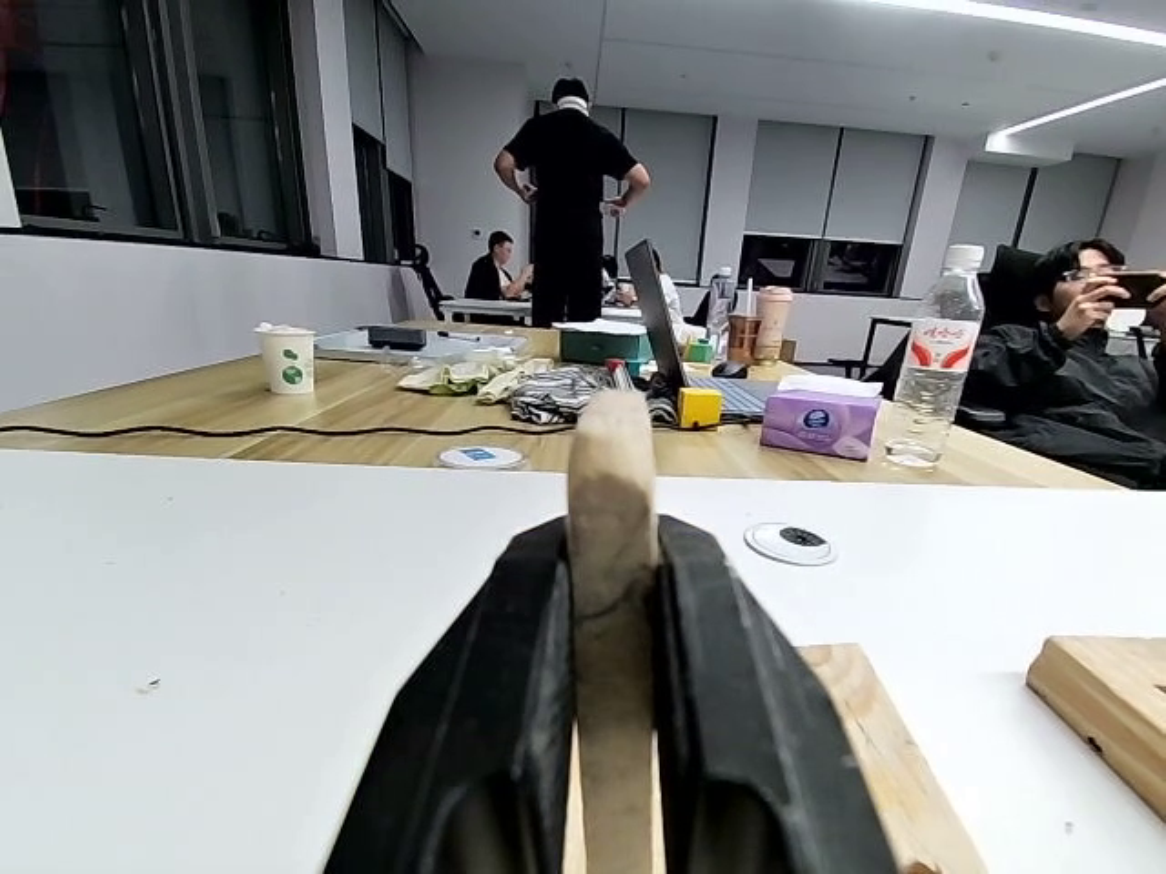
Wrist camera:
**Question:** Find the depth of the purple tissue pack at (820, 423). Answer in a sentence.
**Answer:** The distance between the lens and the purple tissue pack at (820, 423) is 20.7 inches.

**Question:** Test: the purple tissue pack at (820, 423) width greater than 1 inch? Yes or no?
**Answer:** Yes

